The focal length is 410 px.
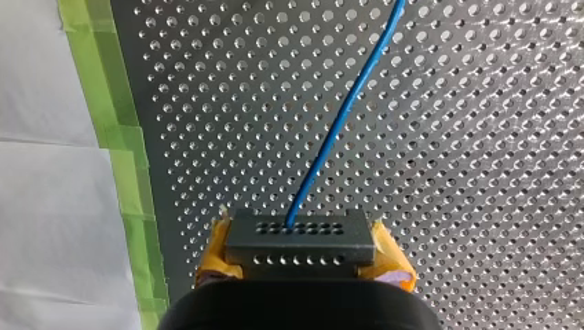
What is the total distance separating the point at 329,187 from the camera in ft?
1.424

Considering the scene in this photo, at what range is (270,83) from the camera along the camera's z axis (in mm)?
390

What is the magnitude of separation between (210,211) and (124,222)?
0.349 feet

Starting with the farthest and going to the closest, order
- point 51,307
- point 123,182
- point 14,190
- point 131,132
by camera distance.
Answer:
point 51,307, point 14,190, point 123,182, point 131,132

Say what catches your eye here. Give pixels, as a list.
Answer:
- dark grey connector (299, 238)
- blue cable (342, 114)

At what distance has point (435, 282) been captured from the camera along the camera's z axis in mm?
476

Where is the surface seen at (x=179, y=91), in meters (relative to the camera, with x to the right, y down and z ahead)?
(-0.111, -0.083, 0.403)

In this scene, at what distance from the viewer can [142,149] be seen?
0.437 meters

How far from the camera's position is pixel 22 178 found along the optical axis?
1.567 feet

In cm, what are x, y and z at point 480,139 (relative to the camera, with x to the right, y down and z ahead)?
(17.6, -3.5, 39.3)

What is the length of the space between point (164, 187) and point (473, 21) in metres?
0.342

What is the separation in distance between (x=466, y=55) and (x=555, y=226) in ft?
0.676

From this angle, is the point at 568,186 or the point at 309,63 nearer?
the point at 309,63

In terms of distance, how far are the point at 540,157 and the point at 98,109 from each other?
43.5cm

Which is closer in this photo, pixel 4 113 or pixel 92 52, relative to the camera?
pixel 92 52

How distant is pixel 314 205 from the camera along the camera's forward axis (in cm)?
44.6

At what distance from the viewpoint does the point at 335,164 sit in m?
0.421

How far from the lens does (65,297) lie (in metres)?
0.571
